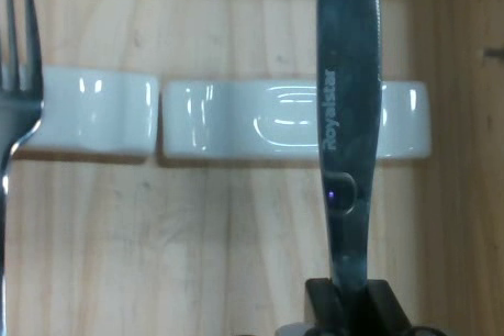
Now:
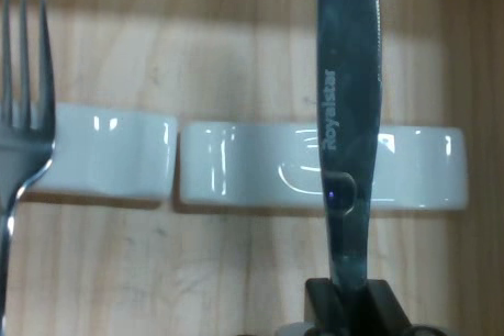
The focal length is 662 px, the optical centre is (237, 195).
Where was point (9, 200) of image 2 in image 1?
[2, 159]
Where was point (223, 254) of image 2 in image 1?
[205, 204]
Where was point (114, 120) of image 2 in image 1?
[99, 81]
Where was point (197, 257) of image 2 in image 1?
[181, 208]
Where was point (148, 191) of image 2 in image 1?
[134, 148]
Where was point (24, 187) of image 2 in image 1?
[16, 146]
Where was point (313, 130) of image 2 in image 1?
[286, 87]
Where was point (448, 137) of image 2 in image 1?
[413, 91]
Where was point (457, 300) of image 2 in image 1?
[422, 241]
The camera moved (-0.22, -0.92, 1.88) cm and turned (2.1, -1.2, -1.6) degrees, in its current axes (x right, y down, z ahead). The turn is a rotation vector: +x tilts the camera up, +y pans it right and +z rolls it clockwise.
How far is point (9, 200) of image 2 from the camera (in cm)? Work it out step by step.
Match in image 1: (2, 159)
Lens distortion: small
With the camera's turn undone = (2, 159) rotated by (-2.1, 1.2, 1.6) degrees = (19, 177)
Disparity in y = 177 - 200 = -23 px
Pixels from centre = 177 - 195 = -18 px
Depth = (focal length * move down - pixels from centre * move ahead) / disparity = (662 * (-0.92) - (-18) * 1.88) / (-23) = (-609.04 - (-33.84)) / (-23) = -575.2 / (-23) = 25.0 cm
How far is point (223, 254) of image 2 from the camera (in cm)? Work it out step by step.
Match in image 1: (205, 204)
Lens distortion: small
With the camera's turn undone = (205, 204) rotated by (-2.1, 1.2, 1.6) degrees = (218, 228)
Disparity in y = 228 - 254 = -26 px
Pixels from centre = 228 - 195 = 33 px
Depth = (focal length * move down - pixels from centre * move ahead) / disparity = (662 * (-0.92) - 33 * 1.88) / (-26) = (-609.04 - 62.04) / (-26) = -671.08 / (-26) = 25.8 cm
